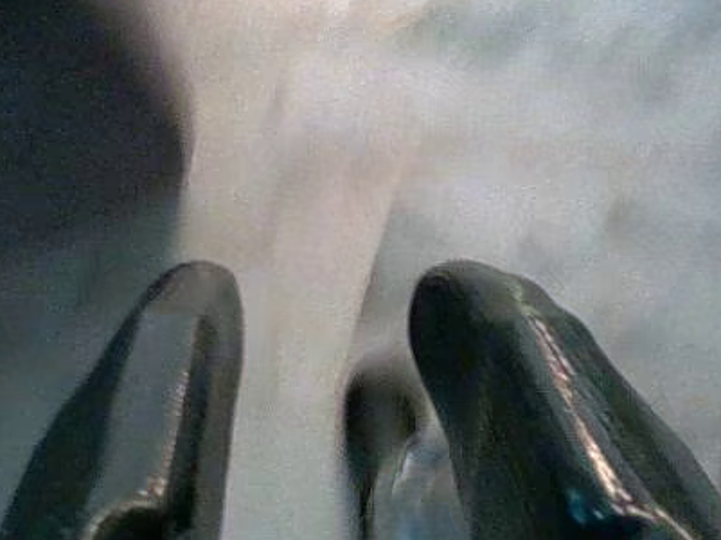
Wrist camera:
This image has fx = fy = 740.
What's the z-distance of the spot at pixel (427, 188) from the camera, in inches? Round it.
Depth: 26 in.

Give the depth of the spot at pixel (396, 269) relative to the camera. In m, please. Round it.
The depth is 0.65 m.

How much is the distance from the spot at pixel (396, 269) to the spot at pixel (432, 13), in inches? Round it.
Estimated: 9 in.

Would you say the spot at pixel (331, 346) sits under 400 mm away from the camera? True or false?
False

